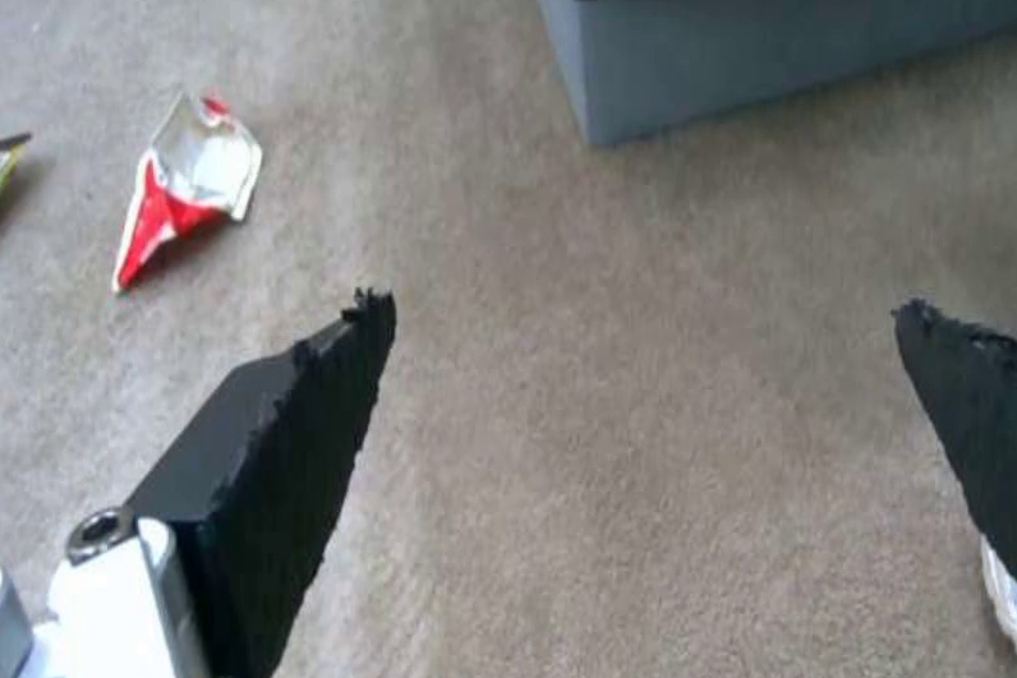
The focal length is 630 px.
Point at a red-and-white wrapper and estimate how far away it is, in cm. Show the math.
Pixel: (191, 183)
Endpoints: (134, 187), (244, 218)
Apparent size = sqrt((244 - 134)^2 + (218 - 187)^2) = 114 px
Physical size ≈ 10.3 cm
Distance = focal length * physical size / apparent size = 630 * 10.3 / 114 = 56.9 cm
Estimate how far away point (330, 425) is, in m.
0.09
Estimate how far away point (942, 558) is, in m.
0.37
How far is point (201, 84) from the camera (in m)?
0.65
